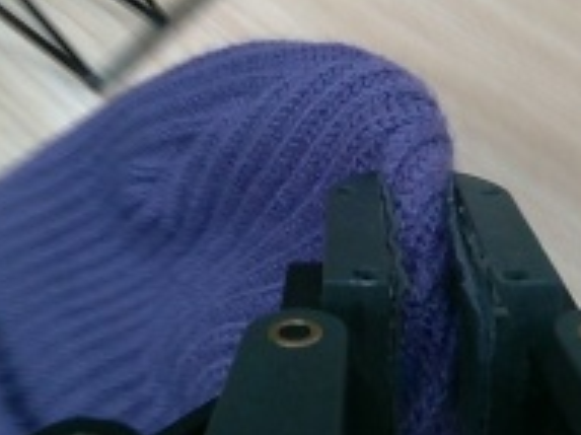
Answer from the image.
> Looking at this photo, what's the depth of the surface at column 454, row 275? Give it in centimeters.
Maybe 9.3 cm.
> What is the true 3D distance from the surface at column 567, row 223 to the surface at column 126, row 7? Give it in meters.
Around 0.176 m.
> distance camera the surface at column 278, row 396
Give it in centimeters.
Depth: 6.2 cm.
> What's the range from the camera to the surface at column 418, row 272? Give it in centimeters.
Roughly 9.4 cm.
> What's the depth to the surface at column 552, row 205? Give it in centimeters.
Around 19.7 cm.
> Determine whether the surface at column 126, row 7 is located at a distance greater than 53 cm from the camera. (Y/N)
N.
